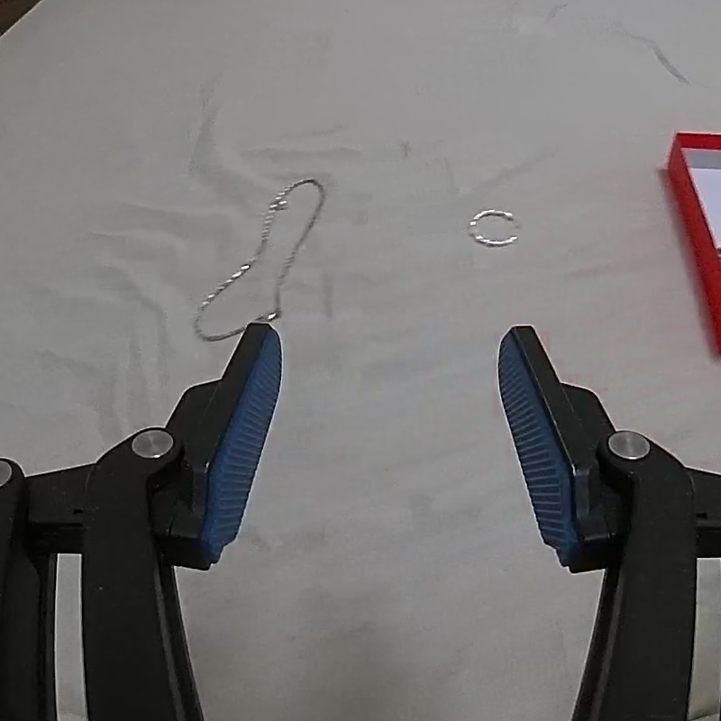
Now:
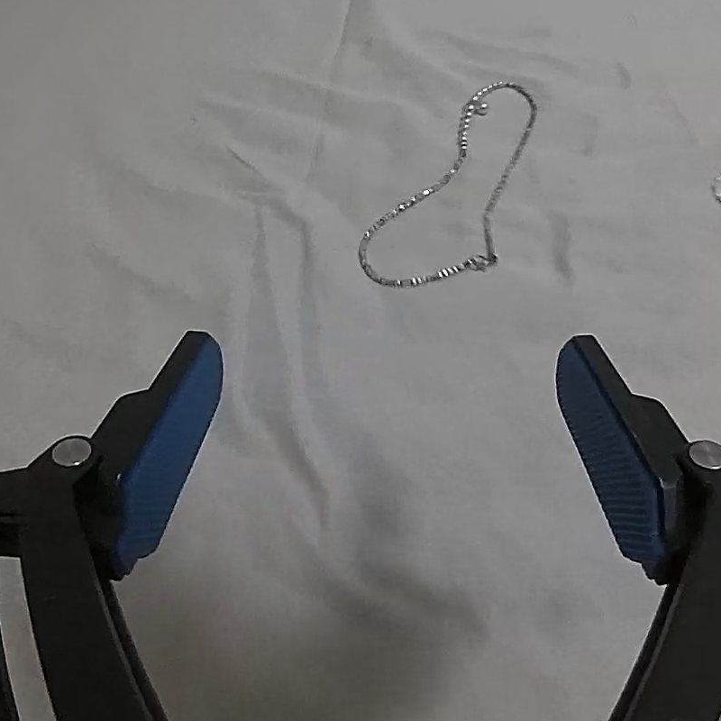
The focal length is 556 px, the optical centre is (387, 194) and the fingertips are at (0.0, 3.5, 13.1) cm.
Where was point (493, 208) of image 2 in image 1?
[284, 278]
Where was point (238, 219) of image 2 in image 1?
[118, 312]
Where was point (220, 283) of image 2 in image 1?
[109, 358]
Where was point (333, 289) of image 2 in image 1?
[178, 350]
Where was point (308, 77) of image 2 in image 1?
[161, 206]
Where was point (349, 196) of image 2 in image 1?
[189, 285]
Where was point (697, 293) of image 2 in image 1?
[434, 316]
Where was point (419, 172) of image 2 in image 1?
[234, 261]
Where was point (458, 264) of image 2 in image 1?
[255, 320]
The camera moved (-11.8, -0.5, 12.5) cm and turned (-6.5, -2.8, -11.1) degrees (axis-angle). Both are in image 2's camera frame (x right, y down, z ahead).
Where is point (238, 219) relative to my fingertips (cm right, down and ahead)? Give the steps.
In image 1: (118, 312)
Lens distortion: too large to triangulate
Depth by eye ≈ 26.8 cm
Right of the camera ≈ -7.4 cm
Down from the camera ≈ 1.3 cm
From the fingertips = (right, down, depth) − fingertips = (-7.4, 1.3, 26.8) − (0.0, 3.5, 13.1) = (-7.4, -2.2, 13.7) cm
Between the fingers? no
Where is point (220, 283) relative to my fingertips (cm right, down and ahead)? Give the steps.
In image 1: (109, 358)
Lens distortion: too large to triangulate
Depth by eye ≈ 24.3 cm
Right of the camera ≈ -7.6 cm
Down from the camera ≈ 4.1 cm
From the fingertips = (right, down, depth) − fingertips = (-7.6, 4.1, 24.3) − (0.0, 3.5, 13.1) = (-7.6, 0.6, 11.2) cm
Between the fingers? no
